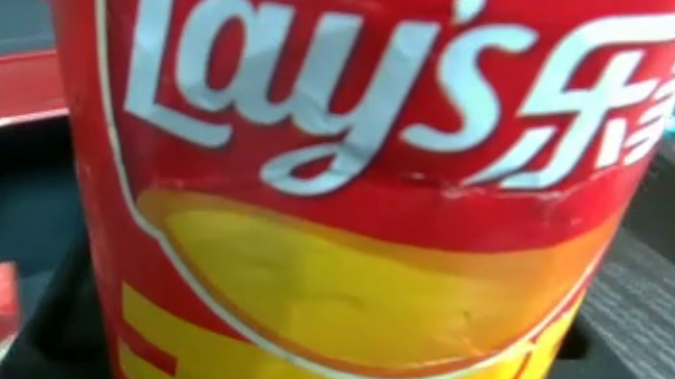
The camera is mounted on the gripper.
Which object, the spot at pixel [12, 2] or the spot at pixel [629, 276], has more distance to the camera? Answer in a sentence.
The farther one is the spot at pixel [629, 276].
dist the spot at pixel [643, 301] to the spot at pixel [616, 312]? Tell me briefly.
Just about 3.4cm.
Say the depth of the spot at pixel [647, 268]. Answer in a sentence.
It's roughly 58.6cm from the lens.
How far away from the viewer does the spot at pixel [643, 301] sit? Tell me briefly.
56.4cm from the camera.
